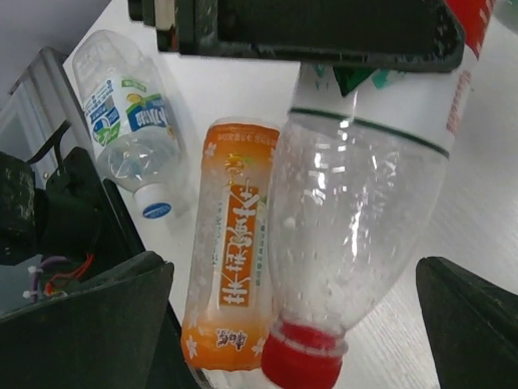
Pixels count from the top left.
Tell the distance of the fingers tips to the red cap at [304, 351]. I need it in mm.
36 mm
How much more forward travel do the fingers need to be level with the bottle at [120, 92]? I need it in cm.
24.5 cm
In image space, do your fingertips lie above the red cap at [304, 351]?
yes
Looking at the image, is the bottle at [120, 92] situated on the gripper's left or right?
left
